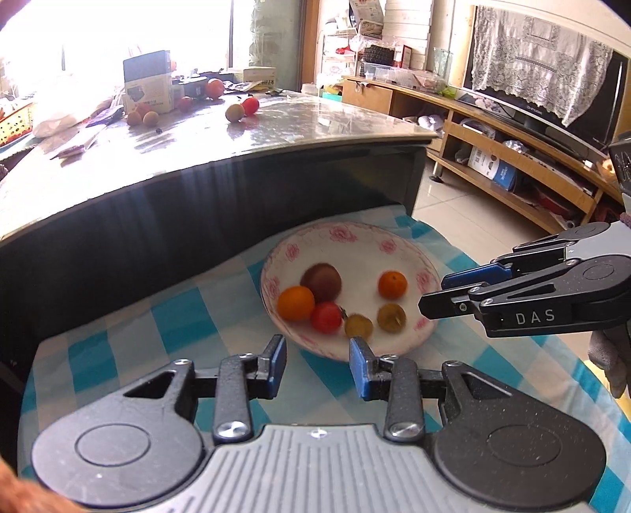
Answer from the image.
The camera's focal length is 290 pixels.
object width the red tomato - 2.8cm
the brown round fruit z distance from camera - 27.1cm
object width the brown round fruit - 3.8cm
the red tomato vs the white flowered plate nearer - the red tomato
